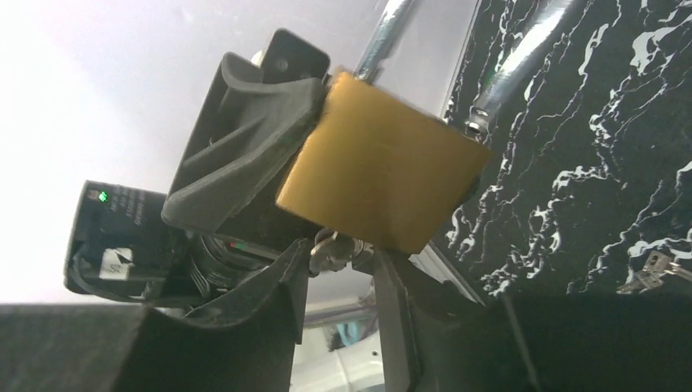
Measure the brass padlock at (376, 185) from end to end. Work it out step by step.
Real size ≈ 4.2 cm
Opposite edges: (352, 235), (415, 110)
Size in the image = √((415 - 352)² + (235 - 110)²) = 140 px
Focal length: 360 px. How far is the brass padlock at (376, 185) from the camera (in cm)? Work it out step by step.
Distance from the camera = focal length × real size / size in the image = 360 × 4.2 / 140 = 10.8 cm
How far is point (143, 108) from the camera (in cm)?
50.8
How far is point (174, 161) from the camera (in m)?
0.56
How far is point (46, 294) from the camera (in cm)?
60.5
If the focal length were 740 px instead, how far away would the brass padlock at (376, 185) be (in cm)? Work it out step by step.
Distance from the camera = focal length × real size / size in the image = 740 × 4.2 / 140 = 22.2 cm
